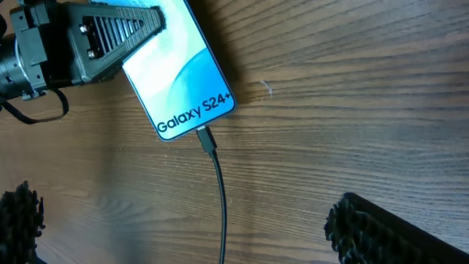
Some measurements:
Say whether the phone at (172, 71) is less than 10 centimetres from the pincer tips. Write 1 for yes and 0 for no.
0
